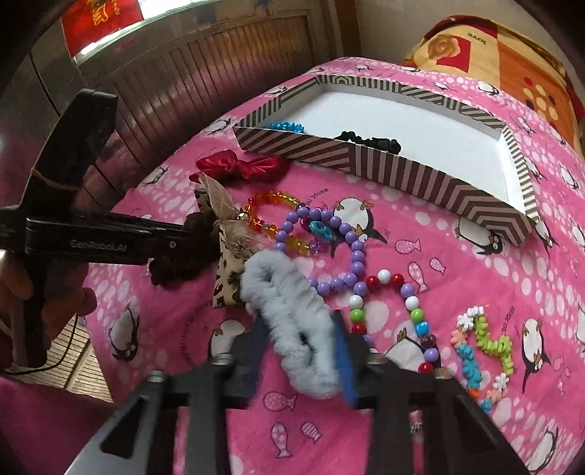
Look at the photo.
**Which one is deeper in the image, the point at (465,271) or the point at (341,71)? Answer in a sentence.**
It would be the point at (341,71).

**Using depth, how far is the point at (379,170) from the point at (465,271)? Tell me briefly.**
4.3 in or so.

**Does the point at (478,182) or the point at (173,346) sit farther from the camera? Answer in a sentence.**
The point at (478,182) is more distant.

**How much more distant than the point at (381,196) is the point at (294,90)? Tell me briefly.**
Roughly 3.7 in.

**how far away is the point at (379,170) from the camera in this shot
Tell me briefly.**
Approximately 6.9 in.

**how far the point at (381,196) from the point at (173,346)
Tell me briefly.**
Roughly 8.3 in in a straight line.

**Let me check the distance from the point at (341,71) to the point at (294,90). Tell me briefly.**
Somewhere around 7.7 in.

